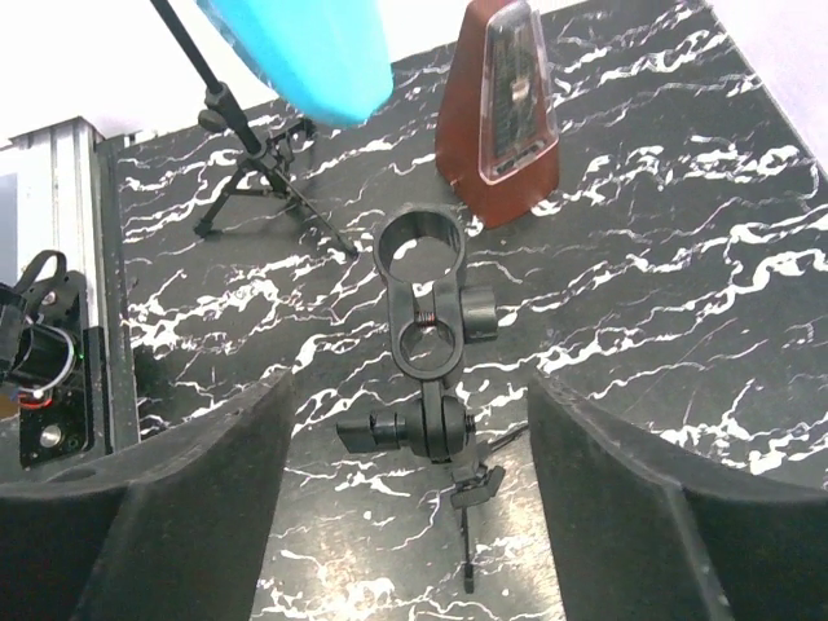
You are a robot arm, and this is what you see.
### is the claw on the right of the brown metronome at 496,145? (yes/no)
No.

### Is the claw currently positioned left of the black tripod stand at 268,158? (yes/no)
No.

